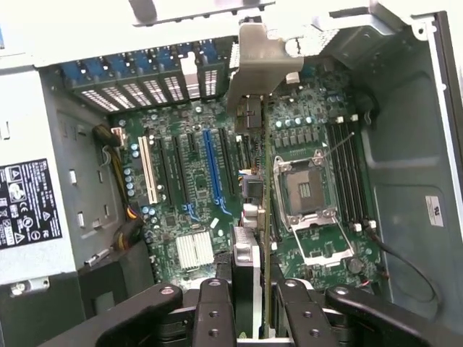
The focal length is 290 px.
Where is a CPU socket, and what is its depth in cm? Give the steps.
Pixel: (306, 194)
Endpoints: (299, 160), (311, 225)
Size in the image = √((311 - 299)² + (225 - 160)²) = 66 px
Actual size ≈ 8.8 cm
Distance from the camera = focal length · actual size / size in the image = 290 · 8.8 / 66 = 38.7 cm
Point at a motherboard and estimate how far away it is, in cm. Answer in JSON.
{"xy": [193, 181], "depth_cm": 37.5}
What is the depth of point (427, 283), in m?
0.311
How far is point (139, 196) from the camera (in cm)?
37.0
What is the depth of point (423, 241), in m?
0.308
